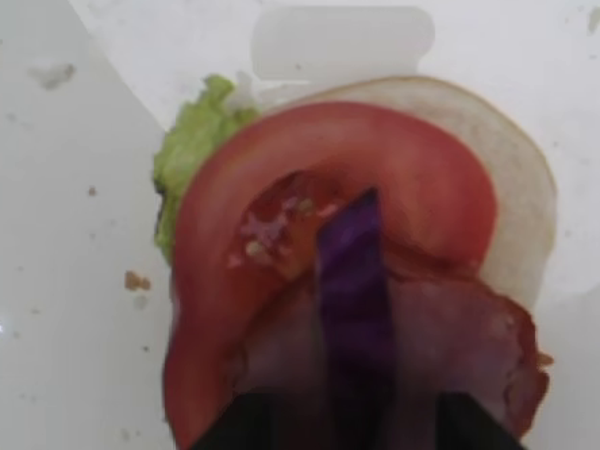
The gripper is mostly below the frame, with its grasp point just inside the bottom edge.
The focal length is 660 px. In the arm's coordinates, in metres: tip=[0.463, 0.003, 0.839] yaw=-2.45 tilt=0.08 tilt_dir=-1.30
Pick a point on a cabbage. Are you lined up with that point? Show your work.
Cabbage: pixel (352, 335)
Where the gripper would land: (354, 426)
Offset right in the picture ≈ 0.000 m
Offset up in the picture ≈ 0.018 m
Picture right, in the arm's axes = (cos(yaw), sin(yaw)) = (cos(-2.45), sin(-2.45)) = (-0.770, -0.638)
Picture up, in the arm's axes = (-sin(yaw), cos(yaw)) = (0.638, -0.770)
Move = offset right * picture right + offset up * picture up = 0.000 * (-0.770, -0.638) + 0.018 * (0.638, -0.770) = (0.011, -0.014) m
Target = tip + move = (0.463, 0.003) + (0.011, -0.014) = (0.474, -0.011) m
Distance to move = sqrt(0.011^2 + (-0.014)^2) = 0.018 m
Lined up (within 0.02 m)? 0.018 < 0.02, so yes
